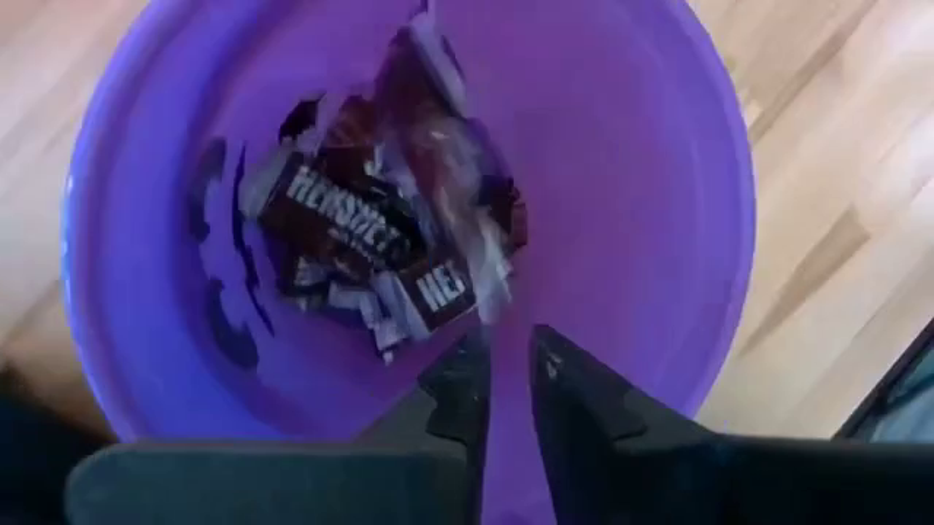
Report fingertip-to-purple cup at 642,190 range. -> 6.0 centimeters.
